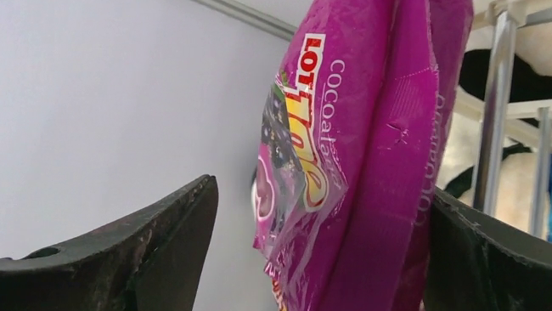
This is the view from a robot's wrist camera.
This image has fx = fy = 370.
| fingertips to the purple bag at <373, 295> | 59 millimeters. |
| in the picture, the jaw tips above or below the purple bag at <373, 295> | Above. |
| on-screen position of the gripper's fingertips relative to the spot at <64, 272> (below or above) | Above. |
